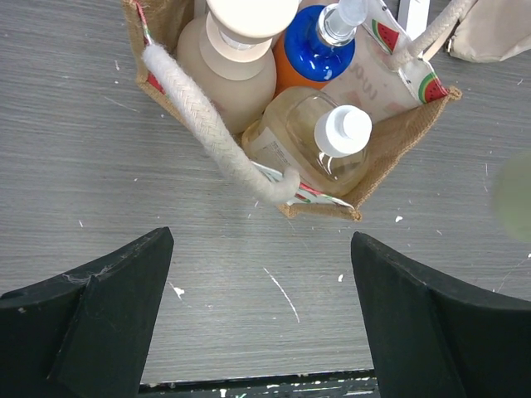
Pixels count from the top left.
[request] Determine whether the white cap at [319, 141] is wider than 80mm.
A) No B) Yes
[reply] A)
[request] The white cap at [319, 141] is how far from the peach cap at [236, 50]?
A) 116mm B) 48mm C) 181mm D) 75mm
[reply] D)
